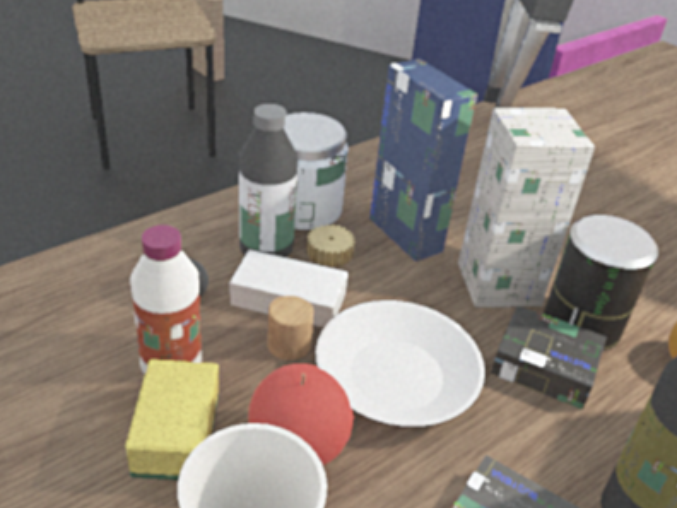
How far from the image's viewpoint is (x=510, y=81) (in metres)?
0.73

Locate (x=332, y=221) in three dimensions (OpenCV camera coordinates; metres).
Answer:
(-0.007, -0.036, 0.813)

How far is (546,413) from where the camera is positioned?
0.63m

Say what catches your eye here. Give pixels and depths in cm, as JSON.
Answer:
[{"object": "bottle", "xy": [166, 300], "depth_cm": 56.4}]

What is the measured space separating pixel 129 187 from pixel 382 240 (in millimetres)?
1821

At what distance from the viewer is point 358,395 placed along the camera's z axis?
619 millimetres

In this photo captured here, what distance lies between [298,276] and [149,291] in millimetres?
176

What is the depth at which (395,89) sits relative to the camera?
72.1 centimetres

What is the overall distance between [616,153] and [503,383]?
1.604 feet

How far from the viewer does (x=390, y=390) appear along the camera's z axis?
0.63m

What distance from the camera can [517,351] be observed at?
0.65 metres

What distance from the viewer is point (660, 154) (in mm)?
1009

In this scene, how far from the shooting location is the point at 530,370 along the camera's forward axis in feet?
2.10

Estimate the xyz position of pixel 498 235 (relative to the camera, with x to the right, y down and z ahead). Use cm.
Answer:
(14.7, -1.8, 67.6)
